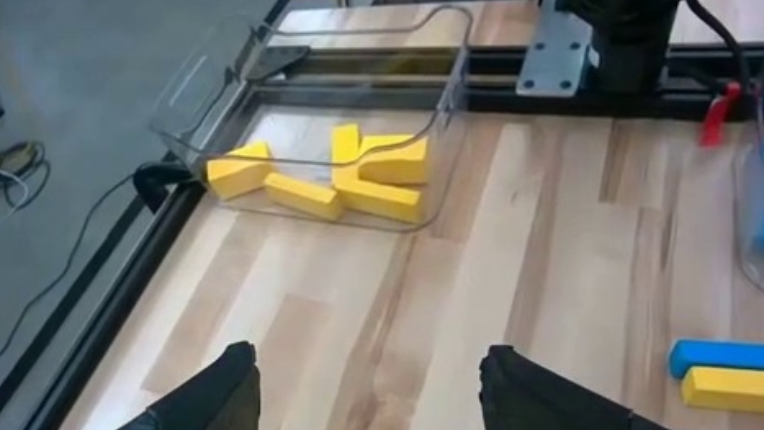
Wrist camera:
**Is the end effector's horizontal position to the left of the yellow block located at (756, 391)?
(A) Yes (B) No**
(A) Yes

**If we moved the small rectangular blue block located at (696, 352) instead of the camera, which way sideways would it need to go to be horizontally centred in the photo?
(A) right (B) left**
(B) left

